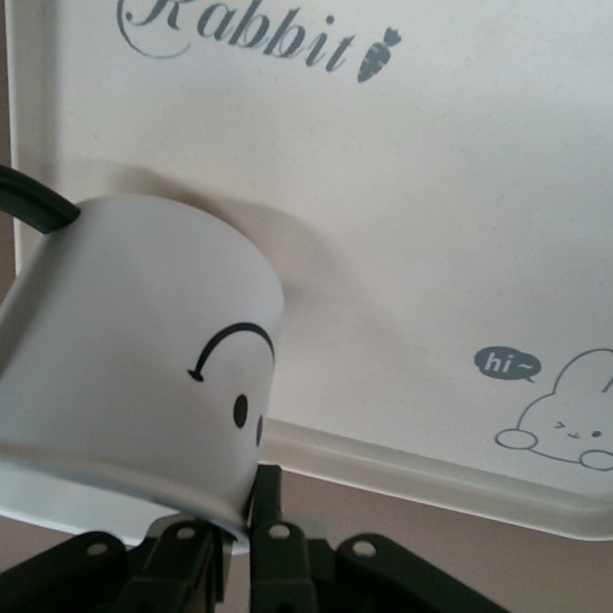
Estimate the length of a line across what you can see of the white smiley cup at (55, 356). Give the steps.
Actual span ≈ 9.5 cm
Opposite edges: (24, 520), (86, 202)
Span in pixels = √((86 - 24)² + (520 - 202)²) = 324 px
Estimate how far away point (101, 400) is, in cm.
11.5
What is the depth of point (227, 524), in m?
0.125
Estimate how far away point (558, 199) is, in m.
0.171
